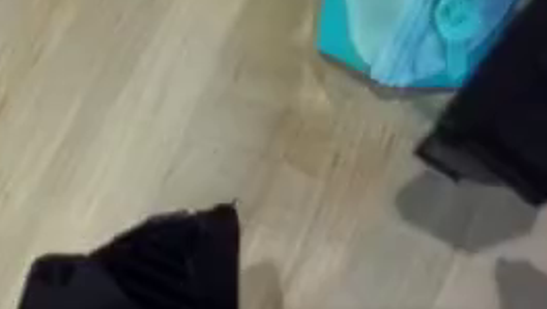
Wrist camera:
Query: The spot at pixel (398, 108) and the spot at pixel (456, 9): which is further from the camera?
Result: The spot at pixel (398, 108).
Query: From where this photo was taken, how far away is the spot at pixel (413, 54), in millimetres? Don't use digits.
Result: Three hundred twenty-two millimetres.
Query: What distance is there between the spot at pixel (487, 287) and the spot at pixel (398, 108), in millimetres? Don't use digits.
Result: Ninety-three millimetres.
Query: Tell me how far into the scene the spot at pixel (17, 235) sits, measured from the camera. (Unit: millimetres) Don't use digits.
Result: Three hundred sixty-seven millimetres.
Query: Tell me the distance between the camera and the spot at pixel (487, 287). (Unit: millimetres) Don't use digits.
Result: Three hundred thirty-nine millimetres.
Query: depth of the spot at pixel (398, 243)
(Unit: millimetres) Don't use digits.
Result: Three hundred forty-eight millimetres.
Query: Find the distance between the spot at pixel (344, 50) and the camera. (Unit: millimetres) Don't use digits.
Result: Three hundred fifty-three millimetres.
